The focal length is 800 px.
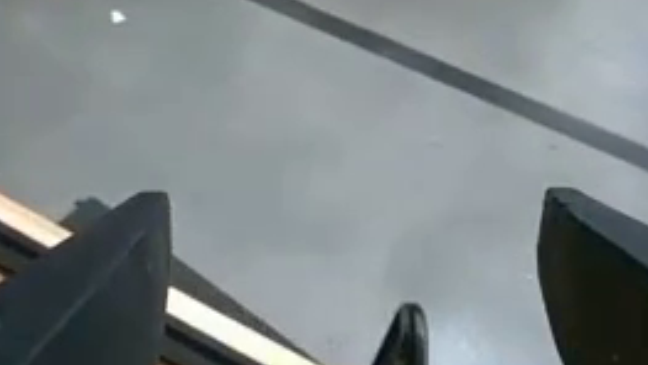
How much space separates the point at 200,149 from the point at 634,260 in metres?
1.61

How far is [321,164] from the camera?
170.2 centimetres

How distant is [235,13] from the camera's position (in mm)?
1968

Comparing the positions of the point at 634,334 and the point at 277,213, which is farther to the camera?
the point at 277,213

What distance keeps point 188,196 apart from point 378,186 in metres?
0.40

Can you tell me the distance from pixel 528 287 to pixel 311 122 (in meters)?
0.56

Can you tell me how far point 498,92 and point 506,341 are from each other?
0.67m

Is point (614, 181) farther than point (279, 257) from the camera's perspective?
Yes

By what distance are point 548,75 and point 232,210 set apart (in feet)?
3.02

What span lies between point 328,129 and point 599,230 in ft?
5.52

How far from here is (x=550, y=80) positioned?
2.02 metres

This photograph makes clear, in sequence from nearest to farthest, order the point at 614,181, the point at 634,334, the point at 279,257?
the point at 634,334, the point at 279,257, the point at 614,181

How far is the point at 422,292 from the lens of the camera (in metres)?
1.55

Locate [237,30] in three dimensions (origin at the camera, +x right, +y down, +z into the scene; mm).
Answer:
(-213, -374, 1929)

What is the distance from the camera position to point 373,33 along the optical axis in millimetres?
2012

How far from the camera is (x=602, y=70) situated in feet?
6.81

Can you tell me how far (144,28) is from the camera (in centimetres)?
187.4

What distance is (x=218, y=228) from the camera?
1.55 meters

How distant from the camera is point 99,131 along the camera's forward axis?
1.64 m

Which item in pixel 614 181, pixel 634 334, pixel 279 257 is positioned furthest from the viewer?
pixel 614 181

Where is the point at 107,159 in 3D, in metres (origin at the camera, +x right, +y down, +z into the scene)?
(-0.441, -0.049, 1.604)

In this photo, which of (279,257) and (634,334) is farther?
(279,257)

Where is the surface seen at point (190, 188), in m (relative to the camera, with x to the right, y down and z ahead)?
(-0.268, 0.009, 1.600)
